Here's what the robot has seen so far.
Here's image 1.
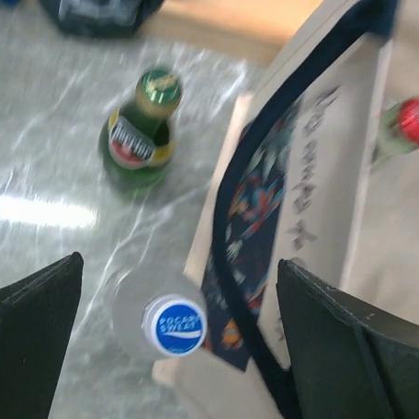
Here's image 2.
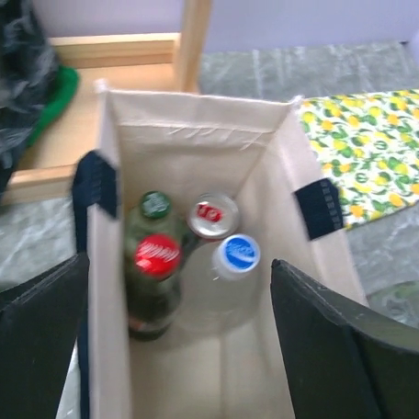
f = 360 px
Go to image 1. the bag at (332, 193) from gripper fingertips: 4.2 inches
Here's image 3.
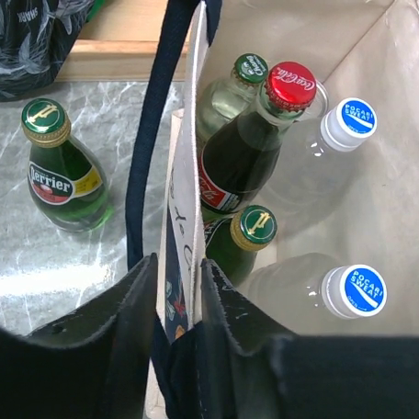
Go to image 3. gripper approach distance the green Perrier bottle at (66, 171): 4.5 inches
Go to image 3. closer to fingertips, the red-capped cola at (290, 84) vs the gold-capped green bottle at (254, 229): the gold-capped green bottle
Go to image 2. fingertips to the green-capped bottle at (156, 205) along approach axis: 5.0 inches
